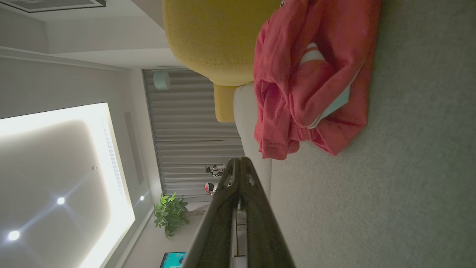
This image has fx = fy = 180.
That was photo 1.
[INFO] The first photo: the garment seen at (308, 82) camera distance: 14 cm
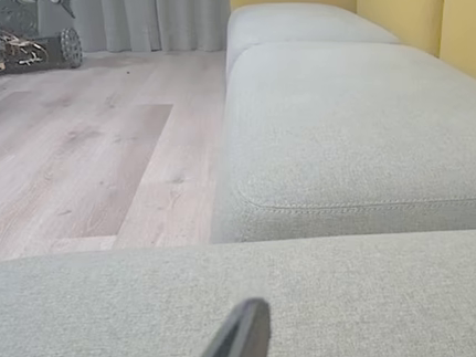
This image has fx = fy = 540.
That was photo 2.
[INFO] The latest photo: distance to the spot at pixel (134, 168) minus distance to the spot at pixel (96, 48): -204 cm
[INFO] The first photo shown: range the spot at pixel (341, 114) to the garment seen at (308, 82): 5 cm
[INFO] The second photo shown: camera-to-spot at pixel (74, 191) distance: 160 cm
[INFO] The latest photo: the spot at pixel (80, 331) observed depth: 36 cm
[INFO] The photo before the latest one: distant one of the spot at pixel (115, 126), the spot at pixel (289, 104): the spot at pixel (115, 126)
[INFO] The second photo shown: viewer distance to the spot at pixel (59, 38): 327 cm
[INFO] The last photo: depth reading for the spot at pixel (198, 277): 41 cm
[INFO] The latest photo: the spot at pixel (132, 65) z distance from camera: 333 cm
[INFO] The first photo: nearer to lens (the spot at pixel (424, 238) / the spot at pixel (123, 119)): the spot at pixel (424, 238)
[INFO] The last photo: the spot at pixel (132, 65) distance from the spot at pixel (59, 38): 37 cm
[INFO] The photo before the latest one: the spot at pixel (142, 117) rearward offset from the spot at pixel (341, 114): 360 cm
